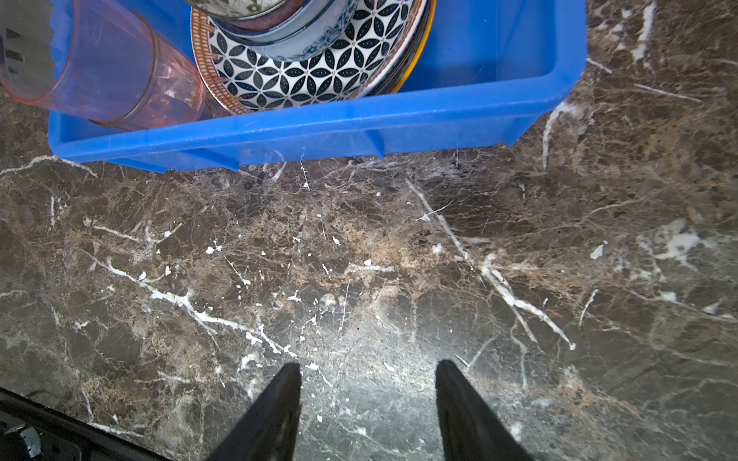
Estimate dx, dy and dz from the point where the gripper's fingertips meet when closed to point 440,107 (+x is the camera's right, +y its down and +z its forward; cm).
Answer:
(3.6, -10.5, 3.1)

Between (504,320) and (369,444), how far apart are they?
6.03 inches

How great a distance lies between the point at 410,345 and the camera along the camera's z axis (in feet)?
0.72

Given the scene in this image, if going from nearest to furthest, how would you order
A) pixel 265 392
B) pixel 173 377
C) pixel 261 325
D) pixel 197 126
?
pixel 265 392 → pixel 197 126 → pixel 261 325 → pixel 173 377

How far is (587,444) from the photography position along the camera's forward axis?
0.18 metres

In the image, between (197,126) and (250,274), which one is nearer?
(197,126)

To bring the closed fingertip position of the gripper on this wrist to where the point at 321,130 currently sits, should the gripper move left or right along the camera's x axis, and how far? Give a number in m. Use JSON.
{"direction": "left", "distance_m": 0.026}

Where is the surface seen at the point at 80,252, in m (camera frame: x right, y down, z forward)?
(-0.375, 0.029, 0.334)

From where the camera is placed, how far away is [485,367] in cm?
20.4

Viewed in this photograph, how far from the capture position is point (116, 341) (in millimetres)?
311

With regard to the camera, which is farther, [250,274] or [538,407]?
[250,274]

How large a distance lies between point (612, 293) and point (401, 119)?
191 mm

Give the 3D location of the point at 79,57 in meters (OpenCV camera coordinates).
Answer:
(-0.166, -0.092, 0.148)

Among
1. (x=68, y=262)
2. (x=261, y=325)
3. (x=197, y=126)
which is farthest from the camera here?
(x=68, y=262)

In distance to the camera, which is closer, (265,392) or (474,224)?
(265,392)

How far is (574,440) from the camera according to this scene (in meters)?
0.19

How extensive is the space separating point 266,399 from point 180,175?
0.31m

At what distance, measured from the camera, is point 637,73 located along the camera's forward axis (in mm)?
186

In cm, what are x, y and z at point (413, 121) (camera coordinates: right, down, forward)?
(2.3, -5.3, 13.6)

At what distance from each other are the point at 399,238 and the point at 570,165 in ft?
0.46

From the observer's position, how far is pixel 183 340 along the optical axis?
0.933ft

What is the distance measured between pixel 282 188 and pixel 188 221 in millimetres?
122

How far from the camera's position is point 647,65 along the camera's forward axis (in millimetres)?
185

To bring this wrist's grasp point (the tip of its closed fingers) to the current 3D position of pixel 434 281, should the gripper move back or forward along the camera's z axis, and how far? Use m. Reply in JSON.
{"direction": "forward", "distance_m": 0.123}

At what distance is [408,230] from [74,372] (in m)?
0.46

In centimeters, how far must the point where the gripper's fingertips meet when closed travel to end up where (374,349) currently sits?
14.2

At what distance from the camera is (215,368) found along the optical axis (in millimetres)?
272
